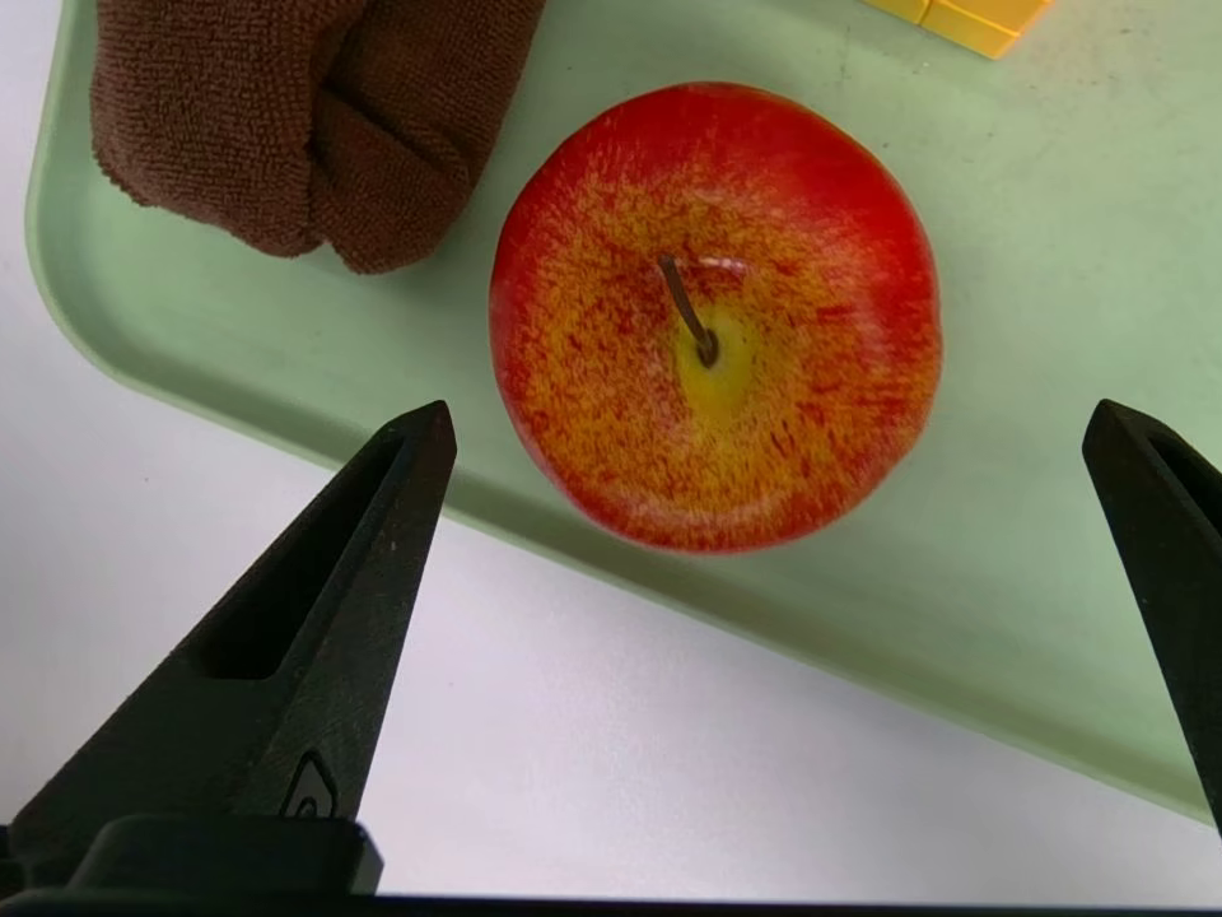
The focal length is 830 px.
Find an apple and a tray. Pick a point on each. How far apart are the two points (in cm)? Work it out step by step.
Apple: at (719, 339), depth: about 12.8 cm
Tray: at (1206, 180), depth: about 17.2 cm
Offset across the image: about 11.1 cm
Depth offset = 17.2 - 12.8 = 4.4 cm
Distance = sqrt(offset across the image^2 + depth offset^2) = sqrt(11.1^2 + 4.4^2) = 11.9 cm
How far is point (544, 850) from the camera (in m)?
0.221
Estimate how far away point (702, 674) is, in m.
0.207
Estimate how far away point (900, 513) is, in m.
0.192
